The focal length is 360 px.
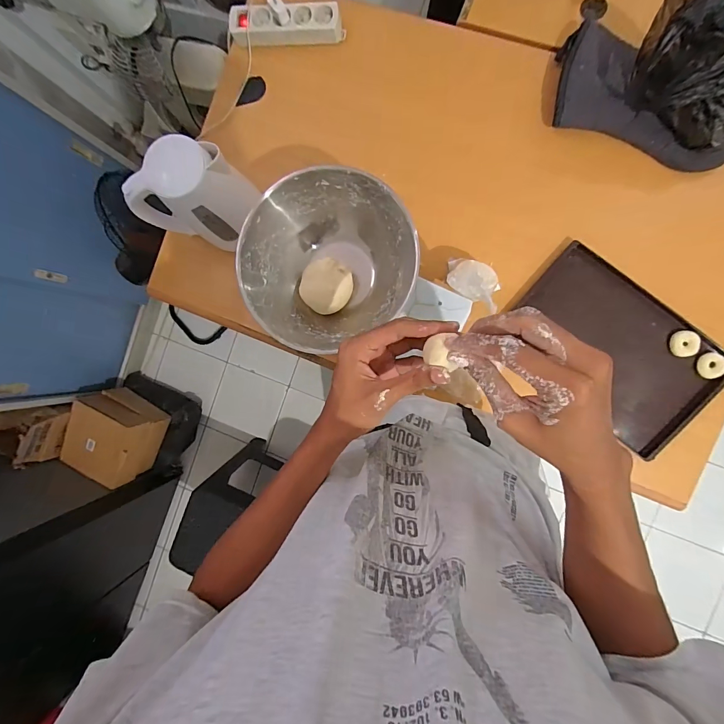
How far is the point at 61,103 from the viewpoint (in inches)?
50.13

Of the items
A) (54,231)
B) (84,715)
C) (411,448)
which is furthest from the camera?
(54,231)

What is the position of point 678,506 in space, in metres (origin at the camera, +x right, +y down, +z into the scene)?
(0.583, 0.266, 0.661)

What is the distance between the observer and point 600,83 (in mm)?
631

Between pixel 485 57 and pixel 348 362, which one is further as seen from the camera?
pixel 485 57

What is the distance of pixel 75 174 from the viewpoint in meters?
1.115

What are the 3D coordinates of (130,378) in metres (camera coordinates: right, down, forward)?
(-0.940, 0.067, 1.457)

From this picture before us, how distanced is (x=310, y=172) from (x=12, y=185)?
1.042m

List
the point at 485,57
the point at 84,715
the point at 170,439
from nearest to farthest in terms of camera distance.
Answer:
the point at 84,715
the point at 485,57
the point at 170,439

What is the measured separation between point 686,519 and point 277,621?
2.169m

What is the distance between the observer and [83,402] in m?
1.329

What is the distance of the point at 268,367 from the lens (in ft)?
4.958

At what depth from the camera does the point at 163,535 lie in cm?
148.7

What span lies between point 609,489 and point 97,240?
1610 millimetres

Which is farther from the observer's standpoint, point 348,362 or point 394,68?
point 394,68

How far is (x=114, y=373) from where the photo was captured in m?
1.517

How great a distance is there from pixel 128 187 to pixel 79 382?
3.852ft

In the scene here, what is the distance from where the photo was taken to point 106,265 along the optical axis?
4.422 ft

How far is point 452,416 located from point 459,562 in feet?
0.870

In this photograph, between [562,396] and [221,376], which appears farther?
[221,376]

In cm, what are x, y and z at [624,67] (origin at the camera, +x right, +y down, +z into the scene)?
(44.7, -50.2, 61.1)

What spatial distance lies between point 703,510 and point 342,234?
2.003m

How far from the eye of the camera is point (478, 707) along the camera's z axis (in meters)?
0.176
